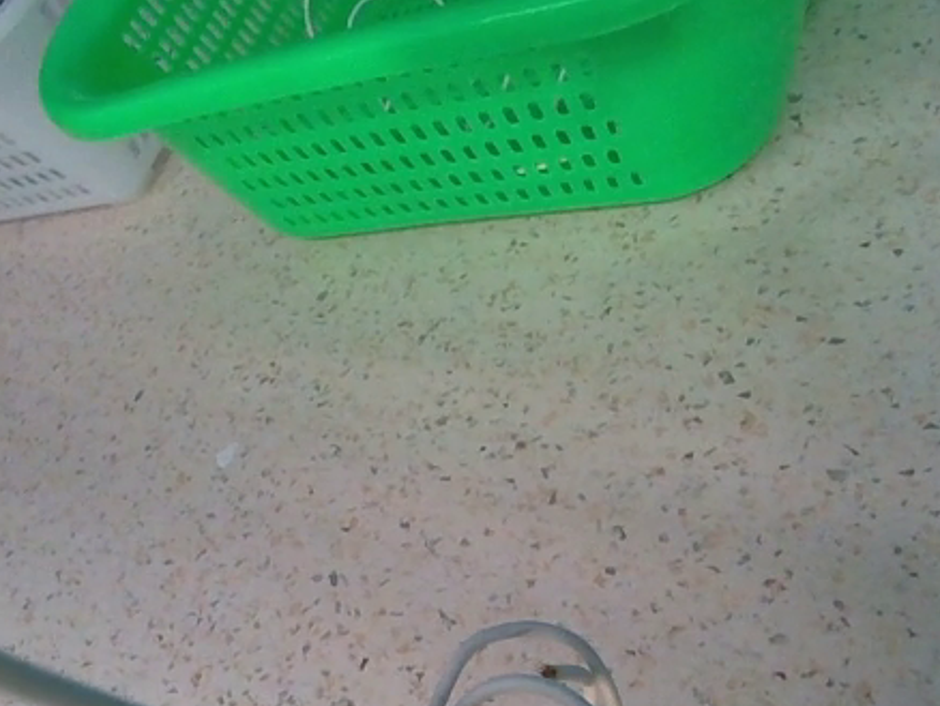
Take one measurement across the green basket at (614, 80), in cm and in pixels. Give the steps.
Real span ≈ 23.0 cm
Edges: (41, 87), (784, 87)
Span in the image = 784 - 41 = 743 px
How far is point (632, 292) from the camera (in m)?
0.25
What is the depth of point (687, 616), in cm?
19.7
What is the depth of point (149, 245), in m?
0.39
